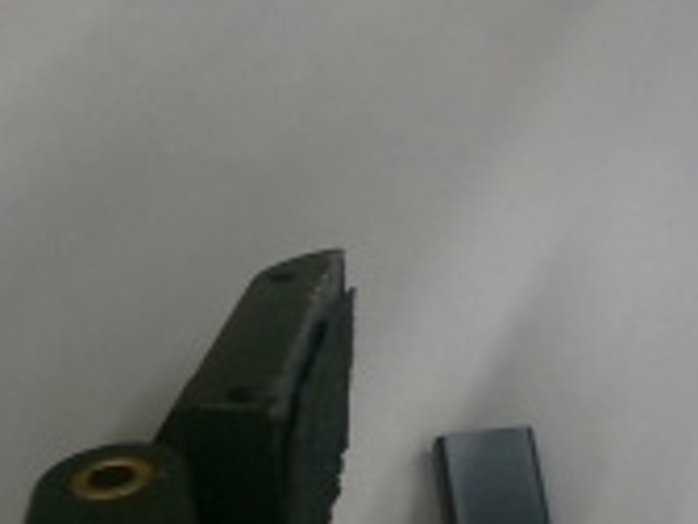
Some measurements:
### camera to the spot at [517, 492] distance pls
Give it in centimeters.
12.6 cm

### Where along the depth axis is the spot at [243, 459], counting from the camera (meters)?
0.072 m

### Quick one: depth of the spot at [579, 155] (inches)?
6.4 in

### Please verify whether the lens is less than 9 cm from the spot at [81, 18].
nope

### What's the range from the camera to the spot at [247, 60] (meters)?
0.171 m

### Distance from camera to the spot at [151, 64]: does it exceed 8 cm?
yep

